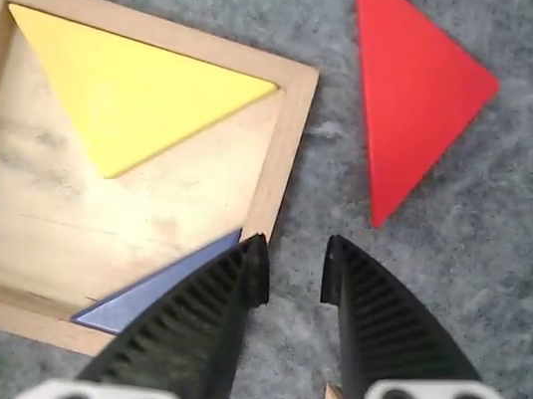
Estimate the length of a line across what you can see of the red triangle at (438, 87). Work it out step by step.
True span ≈ 4.9 cm
Edges: (361, 94), (498, 83)
Apparent span = √((498 - 361)² + (94 - 83)²) = 137 px
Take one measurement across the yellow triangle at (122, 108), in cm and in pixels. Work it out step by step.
True span ≈ 4.9 cm
Edges: (102, 174), (144, 42)
Apparent span = √((144 - 102)² + (174 - 42)²) = 139 px
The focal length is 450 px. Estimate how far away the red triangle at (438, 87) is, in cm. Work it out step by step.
Depth = focal length · true span / apparent span = 450 · 4.9 / 137 = 16.1 cm
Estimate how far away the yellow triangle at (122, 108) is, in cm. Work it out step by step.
Depth = focal length · true span / apparent span = 450 · 4.9 / 139 = 15.9 cm
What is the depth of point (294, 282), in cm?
17.1
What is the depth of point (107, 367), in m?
0.080
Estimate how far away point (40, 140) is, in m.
0.167
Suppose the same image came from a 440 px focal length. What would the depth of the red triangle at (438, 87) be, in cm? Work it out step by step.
Depth = focal length · true span / apparent span = 440 · 4.9 / 137 = 15.7 cm
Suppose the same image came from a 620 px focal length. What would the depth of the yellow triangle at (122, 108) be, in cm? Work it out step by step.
Depth = focal length · true span / apparent span = 620 · 4.9 / 139 = 21.9 cm
